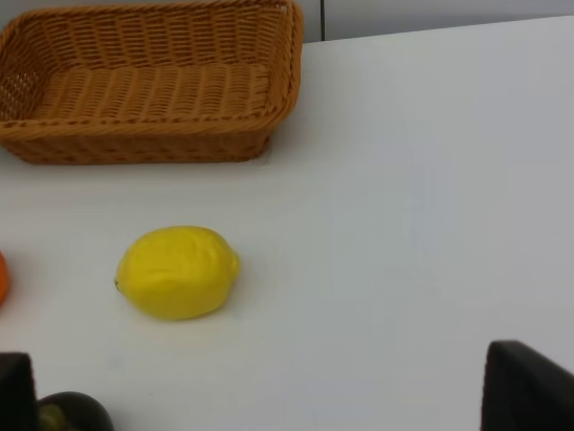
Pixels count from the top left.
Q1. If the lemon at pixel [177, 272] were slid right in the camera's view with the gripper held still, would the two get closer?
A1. yes

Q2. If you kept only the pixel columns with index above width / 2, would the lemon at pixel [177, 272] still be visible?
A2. no

